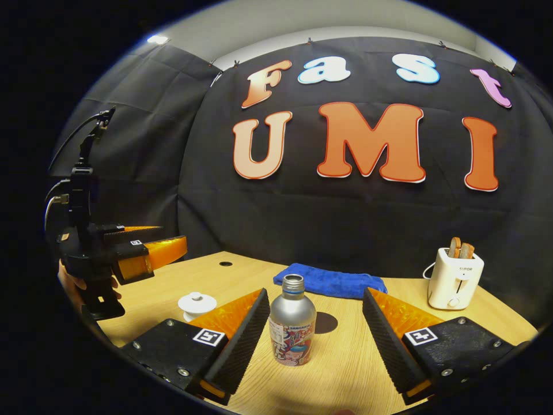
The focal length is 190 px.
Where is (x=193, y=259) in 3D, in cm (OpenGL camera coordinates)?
(-31.4, -21.0, -61.1)

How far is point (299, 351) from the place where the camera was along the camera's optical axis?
0.488ft

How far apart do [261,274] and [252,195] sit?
0.965 ft

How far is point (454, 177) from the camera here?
0.30m

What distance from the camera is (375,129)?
1.342ft

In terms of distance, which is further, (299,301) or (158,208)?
(158,208)

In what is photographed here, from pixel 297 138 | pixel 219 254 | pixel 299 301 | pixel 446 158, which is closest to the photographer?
pixel 299 301

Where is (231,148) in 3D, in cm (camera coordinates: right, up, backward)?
(-19.0, 26.2, -69.4)

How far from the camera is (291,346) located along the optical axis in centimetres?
14.7

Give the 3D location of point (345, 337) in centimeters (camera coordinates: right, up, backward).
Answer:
(9.6, -23.6, -20.9)

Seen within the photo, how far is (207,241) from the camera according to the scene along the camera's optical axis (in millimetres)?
746

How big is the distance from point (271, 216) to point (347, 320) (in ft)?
1.36

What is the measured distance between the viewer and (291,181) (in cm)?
55.0

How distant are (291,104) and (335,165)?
12.81 inches

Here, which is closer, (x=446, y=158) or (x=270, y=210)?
(x=446, y=158)

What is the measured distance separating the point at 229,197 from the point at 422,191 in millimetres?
638

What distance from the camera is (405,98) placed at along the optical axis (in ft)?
1.18

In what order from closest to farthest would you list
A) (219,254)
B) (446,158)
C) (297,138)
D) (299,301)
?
1. (299,301)
2. (446,158)
3. (297,138)
4. (219,254)

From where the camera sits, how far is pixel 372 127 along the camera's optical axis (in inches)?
16.29

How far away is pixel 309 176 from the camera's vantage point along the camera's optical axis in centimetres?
51.7

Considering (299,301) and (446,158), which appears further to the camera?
(446,158)

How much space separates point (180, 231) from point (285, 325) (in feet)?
2.54

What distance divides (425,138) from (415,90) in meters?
0.21
